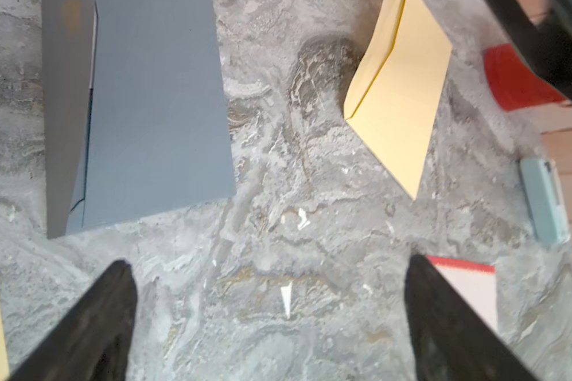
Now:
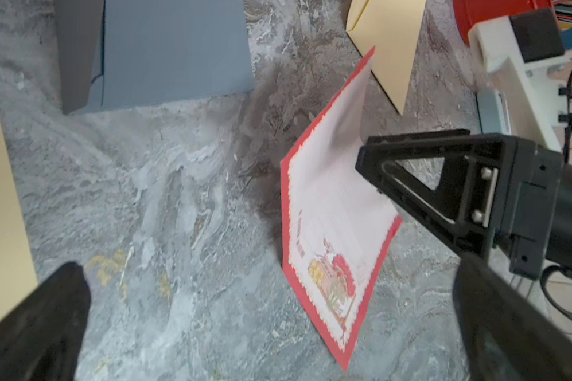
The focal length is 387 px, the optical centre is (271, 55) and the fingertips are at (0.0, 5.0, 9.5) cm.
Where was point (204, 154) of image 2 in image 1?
[181, 263]
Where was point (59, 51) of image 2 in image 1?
[47, 183]
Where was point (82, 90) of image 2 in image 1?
[62, 217]
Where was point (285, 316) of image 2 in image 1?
out of view
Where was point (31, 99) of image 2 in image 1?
[19, 228]
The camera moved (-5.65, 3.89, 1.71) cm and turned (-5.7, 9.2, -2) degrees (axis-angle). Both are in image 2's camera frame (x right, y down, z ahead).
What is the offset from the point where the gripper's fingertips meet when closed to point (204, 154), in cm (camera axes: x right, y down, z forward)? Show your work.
Same point in image 1: (181, 263)
Lens distortion: small
Corrected for the turn = (181, 263) rotated by (5.7, -9.2, 2) degrees = (112, 221)
Shift in x = 112 - 204 = -92 px
Pixels from centre = 112 - 271 = -159 px
Depth = (focal length * move right - pixels from centre * move ahead) / shift = (387 * (-5.65) - (-159) * 1.71) / (-92) = (-2186.55 - (-271.89)) / (-92) = -1914.66 / (-92) = 20.8 cm
Right of the camera ≈ -3.6 cm
Down from the camera ≈ 5.0 cm
From the fingertips = (right, down, depth) - fingertips = (-3.6, 5.0, 20.8) - (0.0, 5.0, 9.5) = (-3.6, 0.0, 11.3) cm
Would closing now pinch that exact spot? no
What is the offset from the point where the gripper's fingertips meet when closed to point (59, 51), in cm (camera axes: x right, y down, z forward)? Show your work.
Same point in image 1: (47, 183)
Lens distortion: small
Corrected for the turn = (47, 183) rotated by (5.7, -9.2, 2) degrees = (-41, 144)
Shift in x = -41 - 59 = -100 px
Pixels from centre = -41 - 271 = -312 px
Depth = (focal length * move right - pixels from centre * move ahead) / shift = (387 * (-5.65) - (-312) * 1.71) / (-100) = (-2186.55 - (-533.52)) / (-100) = -1653.03 / (-100) = 16.5 cm
Right of the camera = (x - centre x) * depth / focal length = (59 - 271) * 16.5 / 387 = -9.0 cm
Down from the camera = (y - centre y) * depth / focal length = (51 - 55) * 16.5 / 387 = -0.2 cm
From the fingertips = (right, down, depth) - fingertips = (-9.0, -0.2, 16.5) - (0.0, 5.0, 9.5) = (-9.0, -5.2, 7.0) cm
Would closing now pinch that exact spot? no
